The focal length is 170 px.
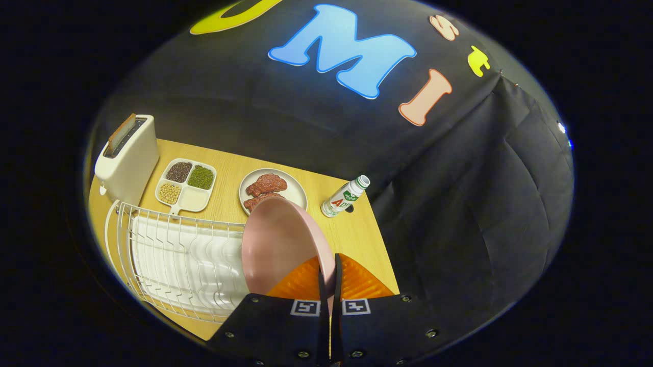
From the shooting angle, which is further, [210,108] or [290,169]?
[290,169]

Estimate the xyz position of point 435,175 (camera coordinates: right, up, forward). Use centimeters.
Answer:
(53.2, 8.5, 72.8)

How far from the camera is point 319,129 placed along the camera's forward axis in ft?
1.67

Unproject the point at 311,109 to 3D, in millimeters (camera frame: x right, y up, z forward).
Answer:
(-56, 272, 440)

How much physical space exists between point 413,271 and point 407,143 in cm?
73.5

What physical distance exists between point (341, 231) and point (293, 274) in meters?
0.44

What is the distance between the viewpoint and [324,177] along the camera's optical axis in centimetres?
68.1

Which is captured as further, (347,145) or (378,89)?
(347,145)

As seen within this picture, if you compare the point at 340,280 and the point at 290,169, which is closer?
the point at 340,280

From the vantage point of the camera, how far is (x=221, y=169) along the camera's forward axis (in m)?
0.42

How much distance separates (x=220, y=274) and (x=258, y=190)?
0.906ft

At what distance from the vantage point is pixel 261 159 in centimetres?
55.7

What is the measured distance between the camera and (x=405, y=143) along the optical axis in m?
0.65

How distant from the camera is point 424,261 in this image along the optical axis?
2.215 ft

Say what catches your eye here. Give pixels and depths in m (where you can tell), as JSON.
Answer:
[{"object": "orange basket", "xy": [357, 280], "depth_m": 0.092}, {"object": "cream toaster", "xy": [130, 153]}, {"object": "pink plate", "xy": [278, 244], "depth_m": 0.202}, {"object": "wooden desk", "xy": [352, 234], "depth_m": 0.546}, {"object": "small white bottle", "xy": [344, 196], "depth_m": 0.461}, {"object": "white wire dish rack", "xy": [178, 260]}]

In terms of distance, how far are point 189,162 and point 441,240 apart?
1053 mm

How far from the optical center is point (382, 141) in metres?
0.62

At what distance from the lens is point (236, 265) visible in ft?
0.94
